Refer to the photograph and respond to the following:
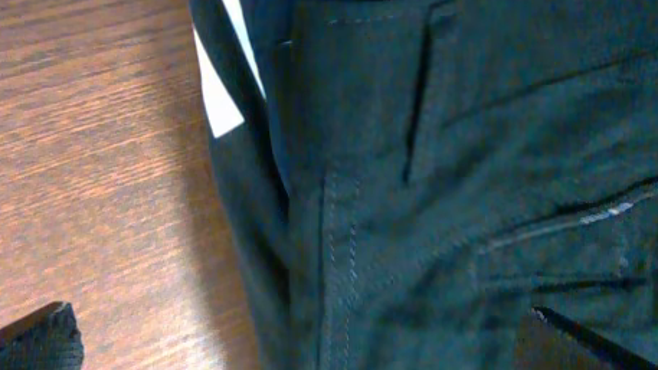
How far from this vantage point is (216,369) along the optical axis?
7.69 inches

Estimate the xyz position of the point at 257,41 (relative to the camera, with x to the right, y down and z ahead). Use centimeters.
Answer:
(-2.5, -4.9, 15.5)

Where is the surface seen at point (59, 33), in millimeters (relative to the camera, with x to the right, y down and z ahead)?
(-96, -54, 156)

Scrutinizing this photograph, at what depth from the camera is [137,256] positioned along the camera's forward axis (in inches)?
6.96

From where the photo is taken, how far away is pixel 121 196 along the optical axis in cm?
17.2

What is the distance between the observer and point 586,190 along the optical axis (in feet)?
0.652

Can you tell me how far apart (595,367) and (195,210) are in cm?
14.5

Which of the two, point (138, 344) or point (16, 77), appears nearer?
point (16, 77)

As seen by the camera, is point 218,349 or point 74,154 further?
point 218,349

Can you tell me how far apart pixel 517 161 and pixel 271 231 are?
0.098 meters

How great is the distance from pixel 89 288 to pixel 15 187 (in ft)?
0.149

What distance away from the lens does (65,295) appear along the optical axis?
167 millimetres

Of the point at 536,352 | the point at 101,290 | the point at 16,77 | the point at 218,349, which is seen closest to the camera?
the point at 536,352

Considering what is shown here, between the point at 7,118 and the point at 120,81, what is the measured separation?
1.56 inches

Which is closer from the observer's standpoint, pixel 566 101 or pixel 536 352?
pixel 536 352

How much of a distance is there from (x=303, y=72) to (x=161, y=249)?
0.293ft

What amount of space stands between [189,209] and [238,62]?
0.061m

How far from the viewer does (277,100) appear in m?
0.157

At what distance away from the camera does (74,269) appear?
168 mm

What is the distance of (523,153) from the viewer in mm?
183

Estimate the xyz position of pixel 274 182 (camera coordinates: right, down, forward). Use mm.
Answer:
(-21, -1, 175)

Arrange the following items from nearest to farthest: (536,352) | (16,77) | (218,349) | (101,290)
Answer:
(536,352)
(16,77)
(101,290)
(218,349)

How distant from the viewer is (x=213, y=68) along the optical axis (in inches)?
6.50
